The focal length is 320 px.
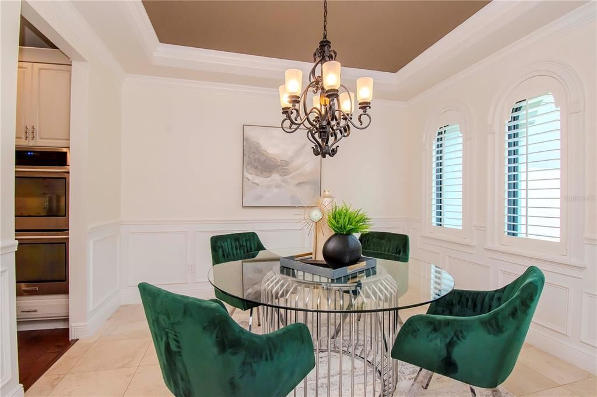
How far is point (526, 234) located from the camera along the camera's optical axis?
111 inches

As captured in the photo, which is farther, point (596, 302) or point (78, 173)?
point (78, 173)

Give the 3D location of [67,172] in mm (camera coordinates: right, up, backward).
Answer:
(-2053, 230, -2816)

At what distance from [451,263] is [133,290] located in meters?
3.70

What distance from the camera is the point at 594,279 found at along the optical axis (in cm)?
229

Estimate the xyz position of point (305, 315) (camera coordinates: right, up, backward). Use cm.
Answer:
(4, -75, -202)

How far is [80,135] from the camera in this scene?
9.00 feet

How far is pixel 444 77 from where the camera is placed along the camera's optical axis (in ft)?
12.0

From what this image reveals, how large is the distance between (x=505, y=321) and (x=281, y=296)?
3.46 ft

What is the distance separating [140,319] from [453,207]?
3.61 metres

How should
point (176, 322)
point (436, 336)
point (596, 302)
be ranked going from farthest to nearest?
point (596, 302) → point (436, 336) → point (176, 322)

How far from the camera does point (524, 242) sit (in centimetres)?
282

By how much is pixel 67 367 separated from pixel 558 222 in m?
3.89

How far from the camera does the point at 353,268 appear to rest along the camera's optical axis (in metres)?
2.00

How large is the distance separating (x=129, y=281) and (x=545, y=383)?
395cm

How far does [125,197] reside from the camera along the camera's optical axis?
366cm

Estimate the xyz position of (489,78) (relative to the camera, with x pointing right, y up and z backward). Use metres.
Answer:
(1.91, 1.20, -3.18)

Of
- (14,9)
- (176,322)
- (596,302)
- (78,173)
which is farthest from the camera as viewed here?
(78,173)

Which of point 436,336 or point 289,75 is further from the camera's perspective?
point 289,75

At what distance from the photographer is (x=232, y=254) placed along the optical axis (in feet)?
9.80

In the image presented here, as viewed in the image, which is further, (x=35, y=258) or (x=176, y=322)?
(x=35, y=258)

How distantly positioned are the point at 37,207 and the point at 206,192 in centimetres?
161

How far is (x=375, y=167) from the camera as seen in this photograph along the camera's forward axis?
4.48 m
